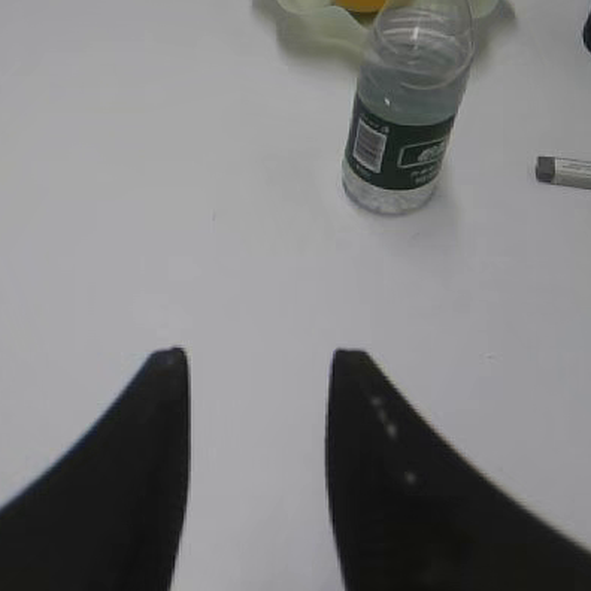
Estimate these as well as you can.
How far ahead of your fingertips is the bottle at 414,72, counting only the way the gripper faces in cm? Number only. -> 27.9
Is the bottle at 414,72 to your left, gripper-wise? Return a boolean. -> false
Gripper frame: the bottle at 414,72's up/down offset from the tool axis in cm? Number only. Positive means up. -> +0.5
